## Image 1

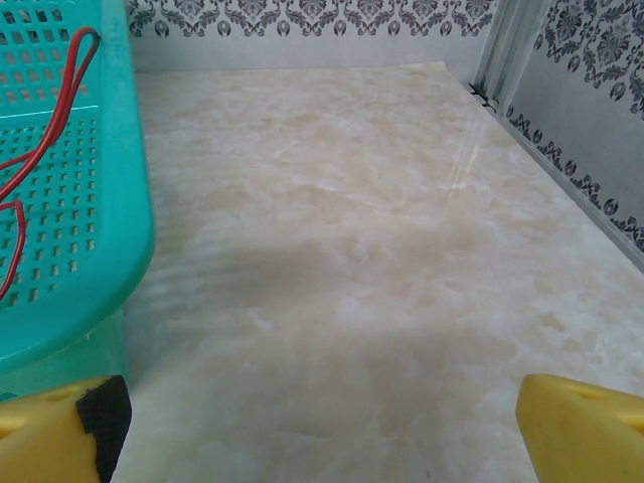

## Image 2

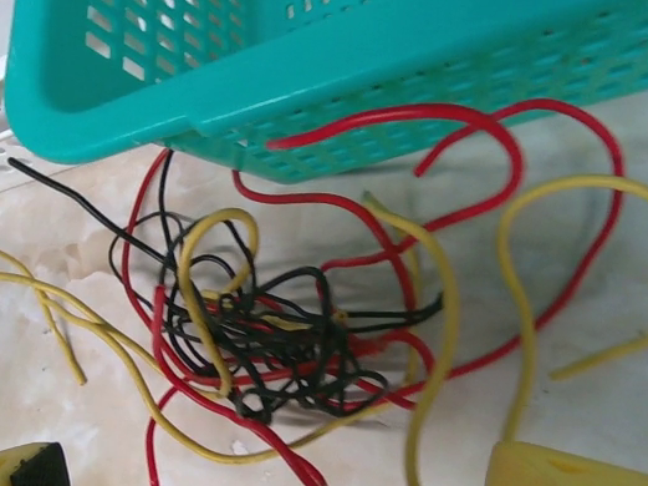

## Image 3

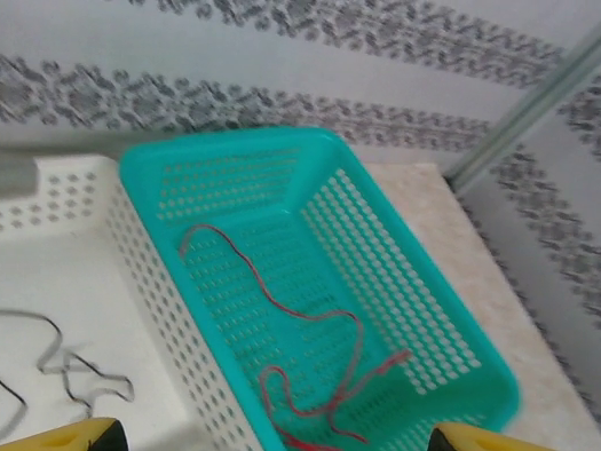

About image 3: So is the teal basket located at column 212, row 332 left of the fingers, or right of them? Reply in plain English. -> Left, no doubt.
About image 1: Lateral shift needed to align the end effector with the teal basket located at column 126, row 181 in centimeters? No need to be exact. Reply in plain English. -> Approximately 6 centimeters left.
